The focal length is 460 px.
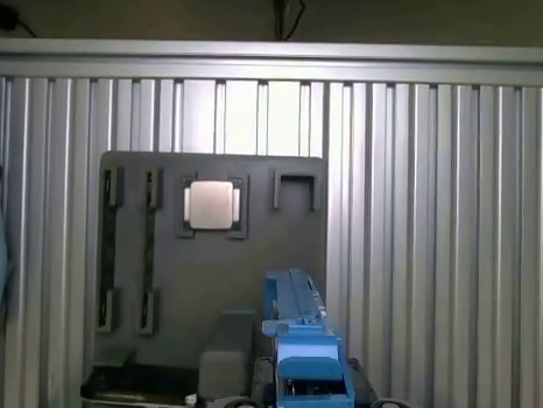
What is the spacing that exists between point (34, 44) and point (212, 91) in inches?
6.81

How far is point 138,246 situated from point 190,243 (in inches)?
1.87

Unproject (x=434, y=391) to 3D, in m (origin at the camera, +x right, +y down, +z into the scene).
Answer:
(0.149, 0.172, 0.423)

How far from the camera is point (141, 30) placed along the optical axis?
1.263 meters

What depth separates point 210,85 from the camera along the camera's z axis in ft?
1.389

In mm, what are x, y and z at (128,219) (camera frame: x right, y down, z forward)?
(-129, 14, 414)

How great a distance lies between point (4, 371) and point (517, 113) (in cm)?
53.6

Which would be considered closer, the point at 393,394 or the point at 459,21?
the point at 393,394

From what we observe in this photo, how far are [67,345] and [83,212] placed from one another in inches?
4.86

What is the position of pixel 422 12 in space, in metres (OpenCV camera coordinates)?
(0.421, -0.535, 1.261)

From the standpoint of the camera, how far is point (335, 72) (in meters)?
0.424

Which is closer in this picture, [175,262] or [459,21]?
[175,262]

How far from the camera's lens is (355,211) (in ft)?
1.386

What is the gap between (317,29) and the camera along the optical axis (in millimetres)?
1253

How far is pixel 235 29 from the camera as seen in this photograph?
126.4 centimetres

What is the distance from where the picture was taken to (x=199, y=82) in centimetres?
42.3

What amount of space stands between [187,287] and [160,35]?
1038mm

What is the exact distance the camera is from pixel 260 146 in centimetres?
42.4

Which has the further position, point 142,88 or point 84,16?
point 84,16

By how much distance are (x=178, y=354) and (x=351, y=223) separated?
195mm

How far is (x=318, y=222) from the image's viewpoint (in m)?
0.418
